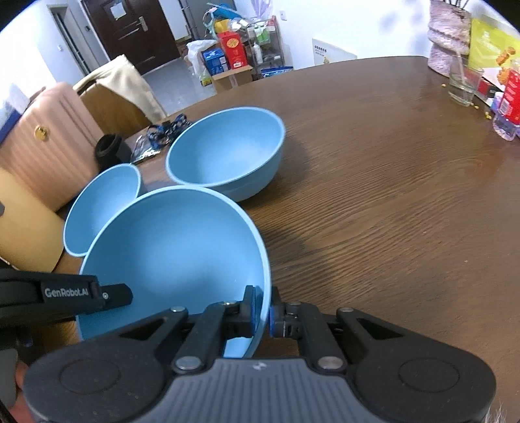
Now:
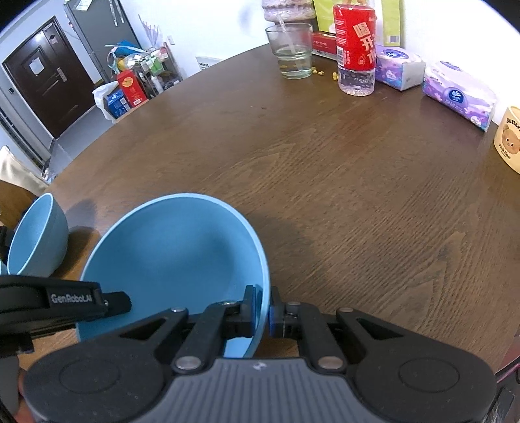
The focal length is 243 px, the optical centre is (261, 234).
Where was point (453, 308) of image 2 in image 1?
out of view
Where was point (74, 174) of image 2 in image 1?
[235, 106]
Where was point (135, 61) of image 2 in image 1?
[240, 25]
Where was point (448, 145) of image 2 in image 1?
out of view
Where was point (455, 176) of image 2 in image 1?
out of view
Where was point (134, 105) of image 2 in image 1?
[233, 67]
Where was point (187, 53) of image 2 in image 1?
[299, 32]
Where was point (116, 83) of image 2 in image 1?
[213, 42]
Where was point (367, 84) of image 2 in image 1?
[510, 132]
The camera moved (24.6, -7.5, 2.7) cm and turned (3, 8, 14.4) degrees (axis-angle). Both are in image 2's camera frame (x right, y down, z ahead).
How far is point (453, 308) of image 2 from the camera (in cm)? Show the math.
Match in image 1: out of view, so can't triangulate
Estimated depth ≈ 15.6 cm
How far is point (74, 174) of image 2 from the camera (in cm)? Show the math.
Match in image 1: (235, 106)
Lens distortion: too large to triangulate
Estimated depth ≈ 41.0 cm
